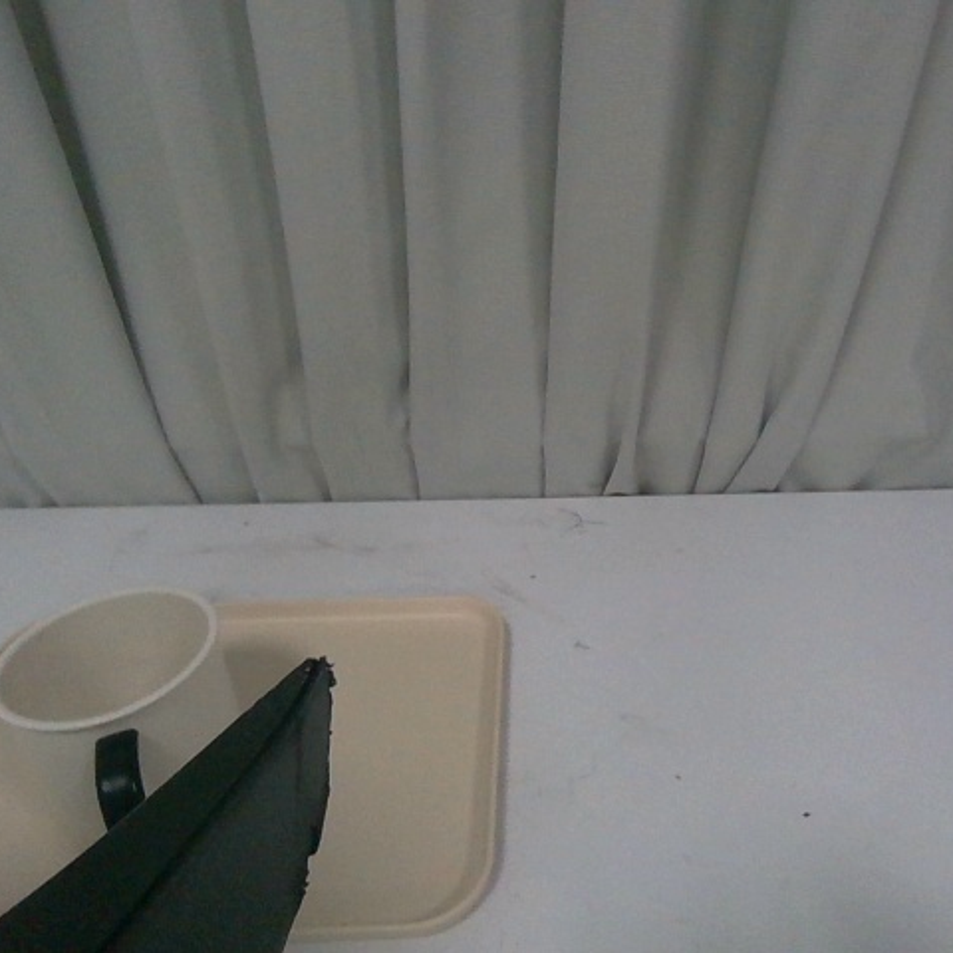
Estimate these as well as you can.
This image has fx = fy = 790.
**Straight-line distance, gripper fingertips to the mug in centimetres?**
39.6

